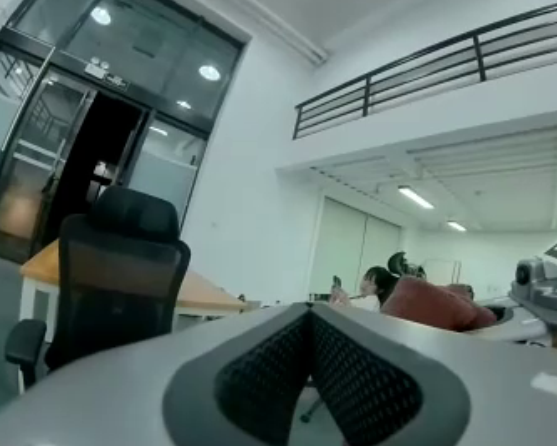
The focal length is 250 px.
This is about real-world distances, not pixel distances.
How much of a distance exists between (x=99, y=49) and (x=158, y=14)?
3.762 feet

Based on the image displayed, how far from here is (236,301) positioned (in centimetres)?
125.5

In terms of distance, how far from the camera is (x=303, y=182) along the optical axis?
4487 mm

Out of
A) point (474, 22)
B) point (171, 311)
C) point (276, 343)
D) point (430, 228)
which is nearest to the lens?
point (276, 343)

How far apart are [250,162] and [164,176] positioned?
4.193ft

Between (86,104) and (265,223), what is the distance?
3063mm

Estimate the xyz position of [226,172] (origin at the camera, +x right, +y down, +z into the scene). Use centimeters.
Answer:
(-77.3, -72.8, 367.5)

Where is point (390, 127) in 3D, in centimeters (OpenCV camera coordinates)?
(121.4, -102.4, 244.7)

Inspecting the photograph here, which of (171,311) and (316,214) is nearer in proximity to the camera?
(171,311)

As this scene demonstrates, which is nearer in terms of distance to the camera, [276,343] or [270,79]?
[276,343]

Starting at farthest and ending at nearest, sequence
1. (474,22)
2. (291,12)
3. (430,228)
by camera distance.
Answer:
(430,228) → (291,12) → (474,22)

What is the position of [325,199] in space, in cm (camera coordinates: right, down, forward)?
(92.6, -45.7, 494.2)

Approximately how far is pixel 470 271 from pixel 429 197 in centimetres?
256.1

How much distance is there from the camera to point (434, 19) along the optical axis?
2.325 metres

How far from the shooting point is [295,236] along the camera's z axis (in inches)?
173.63

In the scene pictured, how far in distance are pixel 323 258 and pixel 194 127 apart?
331.2 cm

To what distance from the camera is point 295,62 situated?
4226mm

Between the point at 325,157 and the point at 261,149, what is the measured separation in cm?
117.7

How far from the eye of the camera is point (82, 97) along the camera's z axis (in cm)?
266.9

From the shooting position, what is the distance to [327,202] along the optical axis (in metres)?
5.008

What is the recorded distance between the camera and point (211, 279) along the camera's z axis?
357.4 centimetres

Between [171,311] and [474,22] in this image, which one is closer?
[171,311]

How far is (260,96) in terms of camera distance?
12.789 ft
